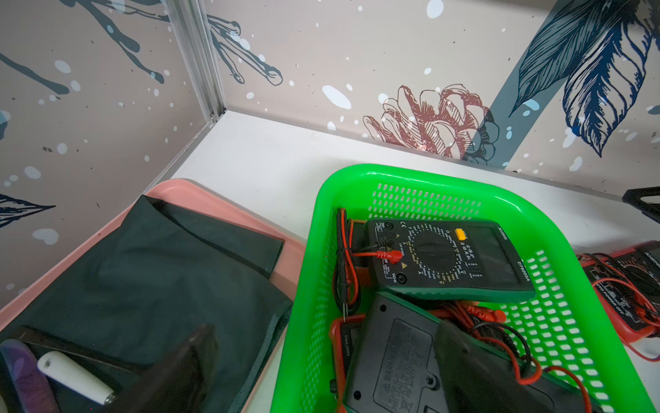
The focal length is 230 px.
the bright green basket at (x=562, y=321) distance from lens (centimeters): 21.8
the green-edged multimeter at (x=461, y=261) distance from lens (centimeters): 23.7
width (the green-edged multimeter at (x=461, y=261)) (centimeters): 8.2
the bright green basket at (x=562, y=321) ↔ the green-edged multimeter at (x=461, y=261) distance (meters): 0.099
